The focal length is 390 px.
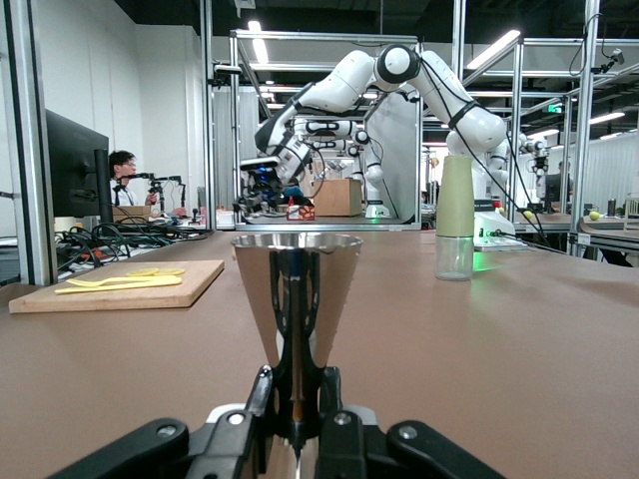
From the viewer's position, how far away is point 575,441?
24.2cm

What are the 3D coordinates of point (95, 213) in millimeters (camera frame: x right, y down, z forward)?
(-812, -110, 1372)

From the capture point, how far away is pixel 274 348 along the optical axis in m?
0.126

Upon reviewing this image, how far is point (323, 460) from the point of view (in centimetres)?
9.2

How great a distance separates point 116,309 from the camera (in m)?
0.541

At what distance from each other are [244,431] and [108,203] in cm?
145.8

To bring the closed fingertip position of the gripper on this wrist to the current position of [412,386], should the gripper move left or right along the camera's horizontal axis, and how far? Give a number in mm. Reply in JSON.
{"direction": "right", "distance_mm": 84}

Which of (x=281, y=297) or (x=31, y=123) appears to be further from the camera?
(x=31, y=123)

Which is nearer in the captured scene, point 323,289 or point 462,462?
point 462,462

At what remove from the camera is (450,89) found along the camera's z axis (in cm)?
104.8

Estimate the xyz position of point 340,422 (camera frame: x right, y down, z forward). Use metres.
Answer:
(0.005, 0.054, 0.116)

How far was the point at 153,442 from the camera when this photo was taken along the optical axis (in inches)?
4.12

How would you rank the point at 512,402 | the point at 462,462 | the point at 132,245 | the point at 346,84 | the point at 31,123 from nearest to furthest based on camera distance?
1. the point at 462,462
2. the point at 512,402
3. the point at 31,123
4. the point at 346,84
5. the point at 132,245

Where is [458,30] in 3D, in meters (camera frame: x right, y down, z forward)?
(0.619, -0.972, 1.746)

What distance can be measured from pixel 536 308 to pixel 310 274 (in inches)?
20.64

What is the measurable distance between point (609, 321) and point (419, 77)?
81.5cm

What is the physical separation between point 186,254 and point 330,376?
1029 mm

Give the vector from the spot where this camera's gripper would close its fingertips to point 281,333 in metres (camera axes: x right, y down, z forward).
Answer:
(-0.003, -0.034, -0.042)

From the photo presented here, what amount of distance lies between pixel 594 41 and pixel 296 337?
7.563 feet

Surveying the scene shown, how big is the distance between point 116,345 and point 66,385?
8.9 cm

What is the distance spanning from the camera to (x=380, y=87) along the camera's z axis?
1.113 meters

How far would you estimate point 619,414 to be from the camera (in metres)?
0.272

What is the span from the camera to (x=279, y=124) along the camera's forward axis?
47.41 inches

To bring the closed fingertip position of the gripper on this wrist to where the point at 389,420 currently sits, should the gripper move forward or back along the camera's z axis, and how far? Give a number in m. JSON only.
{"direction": "forward", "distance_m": 0.103}

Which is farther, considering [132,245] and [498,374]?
[132,245]

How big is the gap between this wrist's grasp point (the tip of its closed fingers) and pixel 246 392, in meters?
0.163

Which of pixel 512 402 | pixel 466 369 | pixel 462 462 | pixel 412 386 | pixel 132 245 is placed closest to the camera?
pixel 462 462
